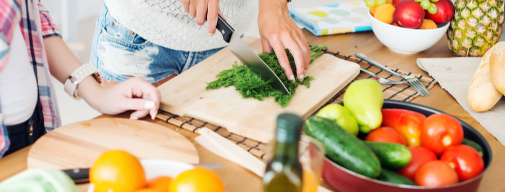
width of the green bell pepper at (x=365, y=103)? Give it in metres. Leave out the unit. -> 0.067
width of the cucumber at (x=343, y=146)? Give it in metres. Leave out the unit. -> 0.049
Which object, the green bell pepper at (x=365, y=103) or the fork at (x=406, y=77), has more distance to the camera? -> fork
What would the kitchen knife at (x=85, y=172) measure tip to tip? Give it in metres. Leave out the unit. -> 0.251
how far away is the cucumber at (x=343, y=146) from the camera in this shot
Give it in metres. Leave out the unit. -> 0.703
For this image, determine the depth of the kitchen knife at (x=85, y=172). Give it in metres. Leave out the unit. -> 0.733
